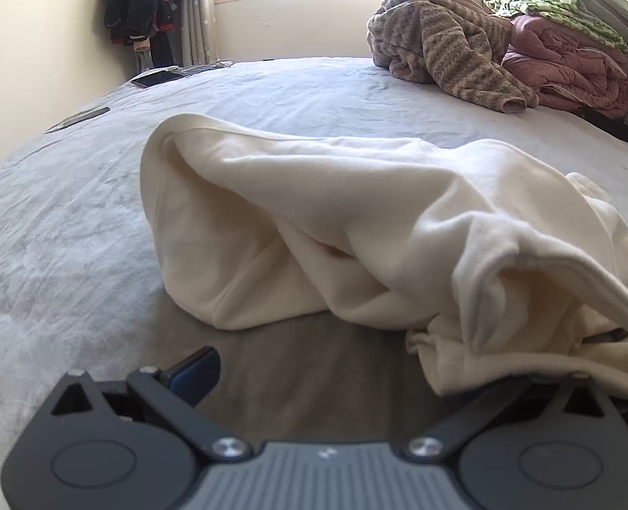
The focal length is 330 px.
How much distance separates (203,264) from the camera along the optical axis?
18.8 cm

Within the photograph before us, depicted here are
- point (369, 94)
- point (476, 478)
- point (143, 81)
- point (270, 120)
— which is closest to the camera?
point (476, 478)

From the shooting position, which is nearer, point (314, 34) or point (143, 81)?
point (143, 81)

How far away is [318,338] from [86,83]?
7.556 feet

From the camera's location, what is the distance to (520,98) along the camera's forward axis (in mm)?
582

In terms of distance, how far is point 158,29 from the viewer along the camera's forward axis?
1747mm

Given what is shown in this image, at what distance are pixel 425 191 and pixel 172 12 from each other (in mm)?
2533

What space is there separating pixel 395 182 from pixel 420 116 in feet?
1.498

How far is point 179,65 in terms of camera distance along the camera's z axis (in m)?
2.053

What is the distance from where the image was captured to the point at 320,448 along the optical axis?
5.9 centimetres

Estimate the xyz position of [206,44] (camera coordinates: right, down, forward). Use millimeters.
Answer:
(-771, -1499, 1946)

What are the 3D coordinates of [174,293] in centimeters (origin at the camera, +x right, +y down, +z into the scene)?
(-8.4, 2.2, 18.8)

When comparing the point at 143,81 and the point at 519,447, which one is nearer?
the point at 519,447

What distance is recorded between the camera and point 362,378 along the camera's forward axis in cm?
15.3

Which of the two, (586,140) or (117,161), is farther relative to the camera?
(586,140)

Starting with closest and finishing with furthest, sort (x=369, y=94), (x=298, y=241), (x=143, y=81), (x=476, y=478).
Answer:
(x=476, y=478), (x=298, y=241), (x=369, y=94), (x=143, y=81)

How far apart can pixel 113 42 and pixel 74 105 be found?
0.583 m

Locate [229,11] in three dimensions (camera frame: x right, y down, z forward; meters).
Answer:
(-0.631, -1.787, 1.919)

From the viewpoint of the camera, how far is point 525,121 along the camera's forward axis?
55.3cm

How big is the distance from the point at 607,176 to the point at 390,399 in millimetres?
515

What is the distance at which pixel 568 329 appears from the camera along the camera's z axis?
90mm

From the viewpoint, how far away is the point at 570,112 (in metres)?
0.719

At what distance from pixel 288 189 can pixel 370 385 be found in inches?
3.86
